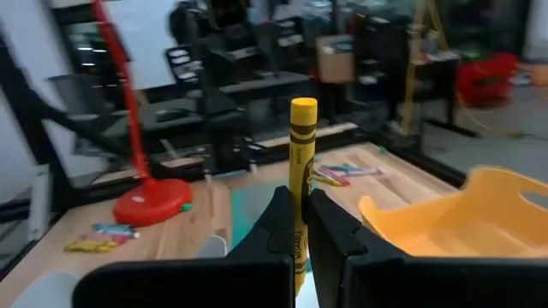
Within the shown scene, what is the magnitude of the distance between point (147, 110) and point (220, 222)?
884 mm

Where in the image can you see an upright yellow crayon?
(300, 162)

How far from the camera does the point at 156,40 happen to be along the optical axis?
2.87m

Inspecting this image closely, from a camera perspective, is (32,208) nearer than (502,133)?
Yes

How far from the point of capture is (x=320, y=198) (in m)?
0.10

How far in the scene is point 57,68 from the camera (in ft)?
9.00

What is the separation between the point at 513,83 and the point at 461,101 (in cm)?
118.0

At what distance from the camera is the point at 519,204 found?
1.084 ft

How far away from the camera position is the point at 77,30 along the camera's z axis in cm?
277.8

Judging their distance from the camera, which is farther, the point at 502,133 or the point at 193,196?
the point at 502,133

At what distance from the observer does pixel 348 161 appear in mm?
632

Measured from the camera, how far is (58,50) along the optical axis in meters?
2.74

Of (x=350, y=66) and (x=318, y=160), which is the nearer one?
(x=318, y=160)

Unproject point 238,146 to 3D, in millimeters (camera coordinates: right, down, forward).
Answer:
(-98, -16, 667)

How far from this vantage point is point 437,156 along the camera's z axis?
245.9cm

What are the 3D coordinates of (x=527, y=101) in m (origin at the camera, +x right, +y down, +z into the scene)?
(3.139, -0.663, 3.497)

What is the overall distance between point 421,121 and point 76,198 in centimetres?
316.2

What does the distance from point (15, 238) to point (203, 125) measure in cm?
40.2
